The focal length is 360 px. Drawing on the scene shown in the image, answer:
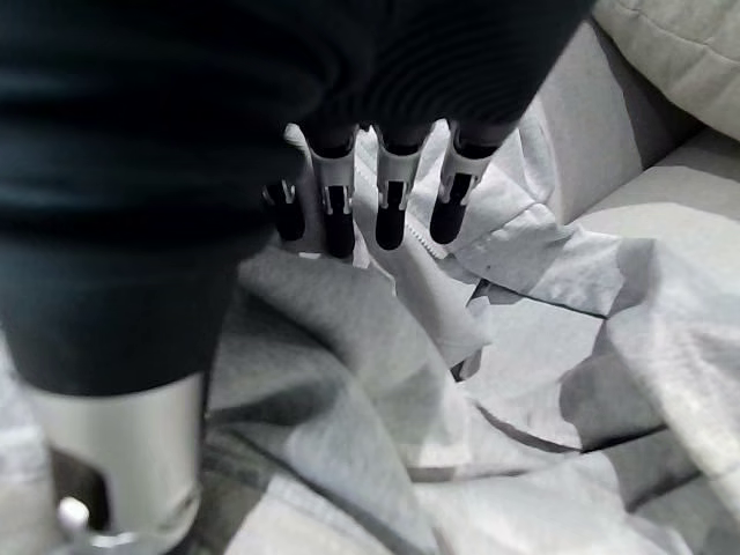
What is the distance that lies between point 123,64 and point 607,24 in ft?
1.647

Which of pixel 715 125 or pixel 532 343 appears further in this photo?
pixel 715 125

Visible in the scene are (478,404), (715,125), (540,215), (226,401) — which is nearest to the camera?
(226,401)

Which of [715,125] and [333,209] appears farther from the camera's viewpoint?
[715,125]

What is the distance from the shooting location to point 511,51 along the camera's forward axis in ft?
0.221

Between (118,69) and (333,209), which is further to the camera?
(333,209)

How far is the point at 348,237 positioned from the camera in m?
0.155

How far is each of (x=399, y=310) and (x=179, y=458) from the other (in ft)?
0.280

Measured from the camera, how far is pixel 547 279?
278 mm

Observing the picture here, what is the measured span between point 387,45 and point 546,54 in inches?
1.25

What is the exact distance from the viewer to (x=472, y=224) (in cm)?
24.6

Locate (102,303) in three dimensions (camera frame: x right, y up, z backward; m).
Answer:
(-0.034, -0.001, -0.049)

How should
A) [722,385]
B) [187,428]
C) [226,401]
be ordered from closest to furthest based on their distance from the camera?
[187,428]
[226,401]
[722,385]

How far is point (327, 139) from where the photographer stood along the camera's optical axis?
0.111 meters

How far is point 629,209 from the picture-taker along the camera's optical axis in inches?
14.73

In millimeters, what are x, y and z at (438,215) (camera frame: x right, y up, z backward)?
(36, 33, -152)

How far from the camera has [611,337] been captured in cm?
15.2

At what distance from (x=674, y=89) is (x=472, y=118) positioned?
0.412 metres

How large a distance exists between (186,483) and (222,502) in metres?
0.031

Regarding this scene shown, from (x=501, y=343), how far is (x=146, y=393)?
228 mm

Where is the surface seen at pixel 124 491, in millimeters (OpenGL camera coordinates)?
(-39, -34, -62)

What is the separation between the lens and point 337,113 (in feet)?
0.257

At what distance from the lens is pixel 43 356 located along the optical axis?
2.06 inches
